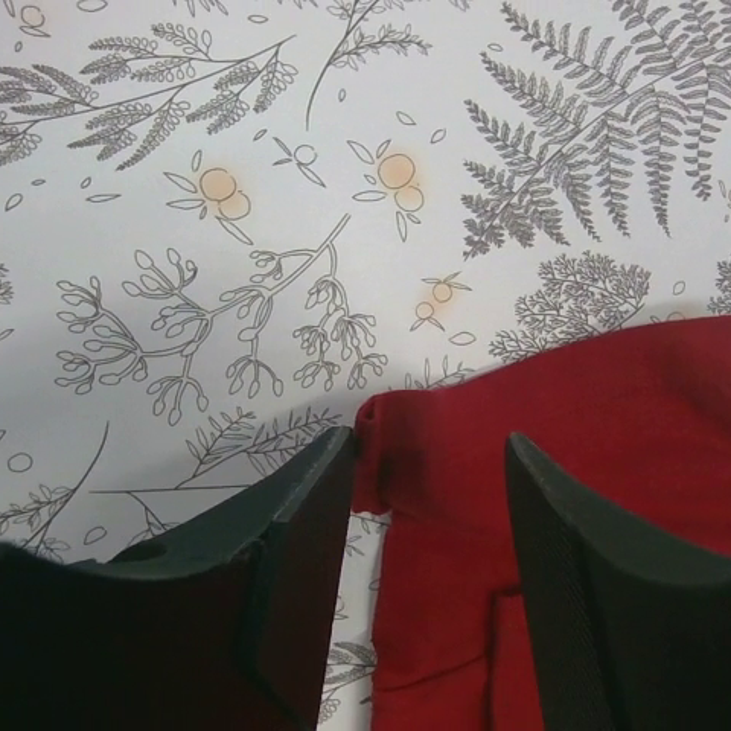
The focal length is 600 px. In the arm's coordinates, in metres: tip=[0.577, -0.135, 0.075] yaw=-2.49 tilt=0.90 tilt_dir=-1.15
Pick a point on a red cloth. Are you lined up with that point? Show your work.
Red cloth: at (652, 411)
Where the gripper would land if it went straight down: (385, 425)
Gap right in the image: about 0.101 m
Gap up in the image: about 0.002 m
Image right, in the arm's axes = (cos(yaw), sin(yaw)) = (cos(-2.49), sin(-2.49)) = (-0.795, -0.606)
Image up, in the arm's axes = (-sin(yaw), cos(yaw)) = (0.606, -0.795)
Move = gap right * image right + gap up * image up = 0.101 * (-0.795, -0.606) + 0.002 * (0.606, -0.795) = (-0.079, -0.063) m
Target = tip + move = (0.577, -0.135) + (-0.079, -0.063) = (0.498, -0.198) m
Distance to move = sqrt((-0.079)^2 + (-0.063)^2) = 0.101 m
Lined up (within 0.02 m)? 0.101 >= 0.02, so no
